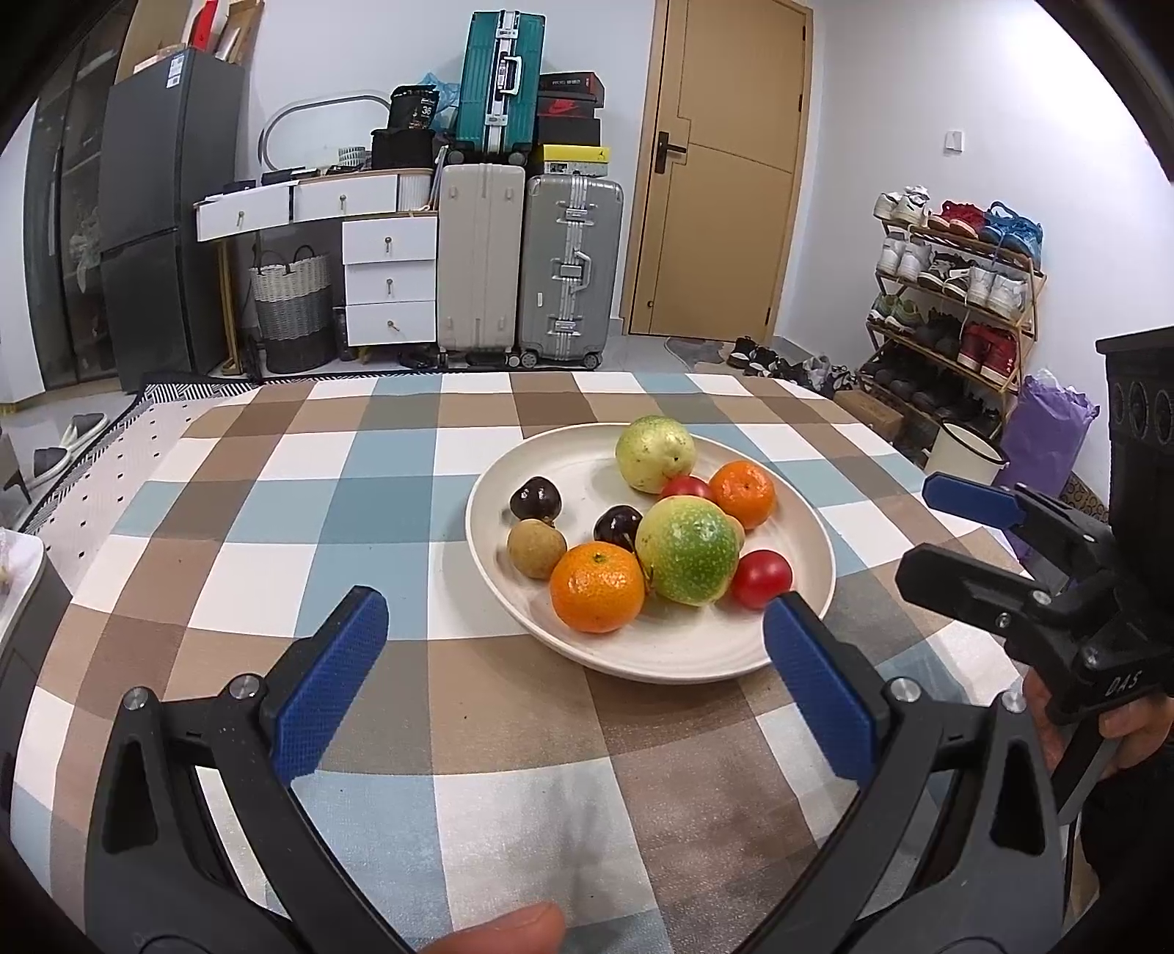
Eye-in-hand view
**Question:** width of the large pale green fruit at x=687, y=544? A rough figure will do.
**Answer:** 52 mm

